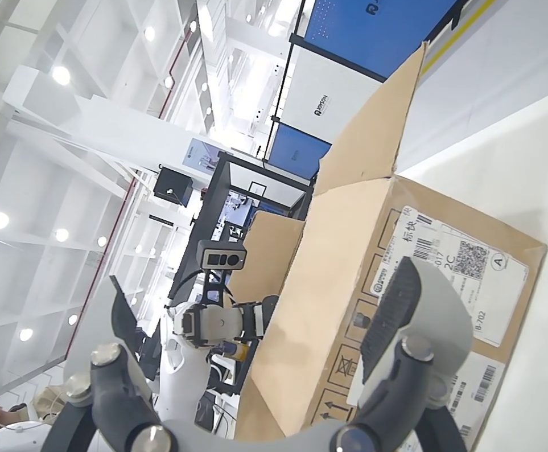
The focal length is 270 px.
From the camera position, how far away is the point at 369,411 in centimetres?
6.2

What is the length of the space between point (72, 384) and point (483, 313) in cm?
28.1

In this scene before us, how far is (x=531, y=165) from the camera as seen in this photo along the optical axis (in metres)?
0.283

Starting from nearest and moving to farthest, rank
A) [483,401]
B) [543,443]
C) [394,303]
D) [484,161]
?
[394,303], [543,443], [483,401], [484,161]

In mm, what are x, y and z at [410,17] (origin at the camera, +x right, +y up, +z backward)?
(1030, 1584, -2112)

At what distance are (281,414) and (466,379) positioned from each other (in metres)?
0.163

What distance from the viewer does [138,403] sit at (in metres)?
0.064

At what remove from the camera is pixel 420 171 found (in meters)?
0.518

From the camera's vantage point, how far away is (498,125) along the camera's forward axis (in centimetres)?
35.5

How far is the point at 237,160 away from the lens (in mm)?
1030

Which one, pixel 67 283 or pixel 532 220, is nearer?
pixel 532 220

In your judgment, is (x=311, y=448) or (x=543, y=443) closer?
(x=311, y=448)

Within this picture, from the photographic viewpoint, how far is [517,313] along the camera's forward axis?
0.750 ft

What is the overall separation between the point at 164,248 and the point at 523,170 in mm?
6583

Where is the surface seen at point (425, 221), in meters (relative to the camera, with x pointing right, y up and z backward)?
(0.120, 0.002, -0.221)

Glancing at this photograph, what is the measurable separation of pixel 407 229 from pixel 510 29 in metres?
1.989

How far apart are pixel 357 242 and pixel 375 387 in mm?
173

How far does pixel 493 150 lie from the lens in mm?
349

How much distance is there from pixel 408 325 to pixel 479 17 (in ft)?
8.471

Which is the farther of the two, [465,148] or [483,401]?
[465,148]

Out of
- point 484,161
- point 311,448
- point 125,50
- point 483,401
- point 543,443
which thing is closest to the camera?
point 311,448

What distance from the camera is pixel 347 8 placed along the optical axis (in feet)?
7.247

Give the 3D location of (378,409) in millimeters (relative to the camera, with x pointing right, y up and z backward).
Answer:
(24, -43, -61)
